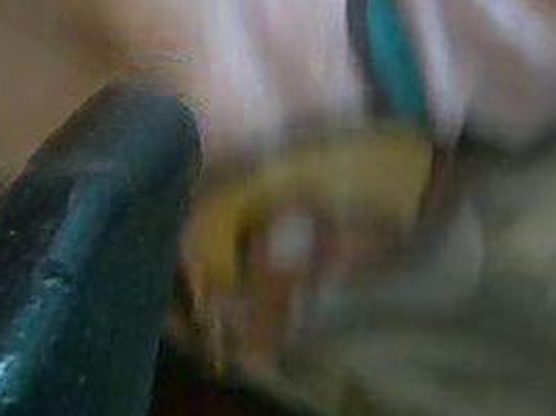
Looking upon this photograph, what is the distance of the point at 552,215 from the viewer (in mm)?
214

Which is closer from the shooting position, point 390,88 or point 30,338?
point 30,338

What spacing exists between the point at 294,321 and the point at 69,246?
0.450ft

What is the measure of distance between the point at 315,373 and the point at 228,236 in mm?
149

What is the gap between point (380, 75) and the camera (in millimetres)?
168

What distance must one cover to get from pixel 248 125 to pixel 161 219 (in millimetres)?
81

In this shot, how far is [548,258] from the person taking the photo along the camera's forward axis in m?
0.219

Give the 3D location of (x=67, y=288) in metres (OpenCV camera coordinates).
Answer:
(-0.016, 0.006, 0.066)

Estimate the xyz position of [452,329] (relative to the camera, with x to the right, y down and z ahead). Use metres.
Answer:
(0.051, 0.036, 0.248)

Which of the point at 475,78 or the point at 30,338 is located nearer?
the point at 30,338

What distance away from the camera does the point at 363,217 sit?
185mm

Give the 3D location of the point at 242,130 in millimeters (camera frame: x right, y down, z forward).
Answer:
(-7, -16, 166)

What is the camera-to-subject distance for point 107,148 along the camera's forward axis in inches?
3.25

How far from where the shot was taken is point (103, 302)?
71 mm

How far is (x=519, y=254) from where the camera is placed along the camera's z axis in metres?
0.221

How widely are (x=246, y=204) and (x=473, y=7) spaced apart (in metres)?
0.063

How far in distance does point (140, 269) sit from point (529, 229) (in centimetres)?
15.8

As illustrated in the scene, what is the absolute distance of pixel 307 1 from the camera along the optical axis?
164 millimetres

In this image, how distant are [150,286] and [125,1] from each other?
0.093 metres

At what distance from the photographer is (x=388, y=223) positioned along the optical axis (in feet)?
0.631
